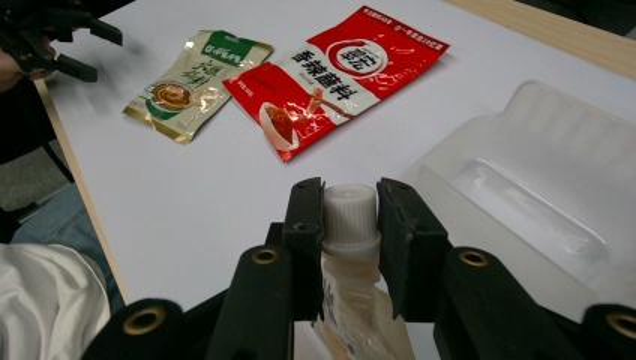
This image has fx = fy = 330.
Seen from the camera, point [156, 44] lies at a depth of 50.7 cm.
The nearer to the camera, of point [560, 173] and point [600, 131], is point [600, 131].
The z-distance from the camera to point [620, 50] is 37.1 cm.
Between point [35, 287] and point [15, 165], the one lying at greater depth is point [15, 165].
